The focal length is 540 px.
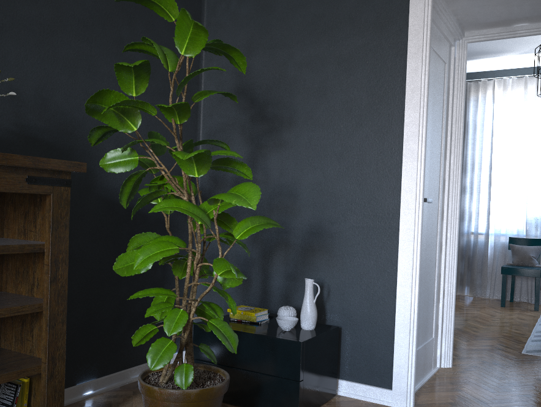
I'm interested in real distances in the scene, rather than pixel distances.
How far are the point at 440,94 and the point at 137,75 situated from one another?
194cm

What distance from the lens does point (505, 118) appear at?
6.87 metres

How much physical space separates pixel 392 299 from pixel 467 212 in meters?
4.65

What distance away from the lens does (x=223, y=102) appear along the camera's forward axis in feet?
11.4

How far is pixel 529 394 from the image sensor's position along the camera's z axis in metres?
3.13

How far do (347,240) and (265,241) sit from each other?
0.53 meters

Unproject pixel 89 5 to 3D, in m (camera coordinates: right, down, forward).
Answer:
(-0.91, -0.99, 2.77)

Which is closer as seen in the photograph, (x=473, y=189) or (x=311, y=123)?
(x=311, y=123)

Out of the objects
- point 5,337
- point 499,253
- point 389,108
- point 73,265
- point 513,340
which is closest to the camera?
point 5,337

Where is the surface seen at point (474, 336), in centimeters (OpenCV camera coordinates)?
(175, 114, 464)

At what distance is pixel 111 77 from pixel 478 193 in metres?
5.41

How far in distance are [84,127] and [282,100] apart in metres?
1.16

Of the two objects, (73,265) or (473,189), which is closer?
(73,265)

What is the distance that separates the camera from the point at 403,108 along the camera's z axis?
289 centimetres

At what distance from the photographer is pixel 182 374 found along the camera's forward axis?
209 centimetres

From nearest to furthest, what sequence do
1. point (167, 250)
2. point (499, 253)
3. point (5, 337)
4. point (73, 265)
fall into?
point (167, 250) < point (5, 337) < point (73, 265) < point (499, 253)

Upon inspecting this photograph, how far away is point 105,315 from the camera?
290 centimetres

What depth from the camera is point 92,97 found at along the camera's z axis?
209 cm

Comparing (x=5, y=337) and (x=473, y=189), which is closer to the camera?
(x=5, y=337)

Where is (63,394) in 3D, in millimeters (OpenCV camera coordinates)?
(-834, 767, 2156)

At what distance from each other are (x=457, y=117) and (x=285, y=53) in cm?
125

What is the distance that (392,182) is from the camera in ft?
9.55

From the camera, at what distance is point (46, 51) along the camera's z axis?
101 inches
